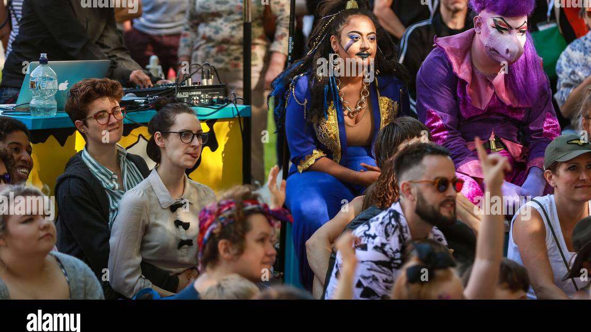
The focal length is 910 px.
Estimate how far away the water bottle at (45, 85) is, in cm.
446.1
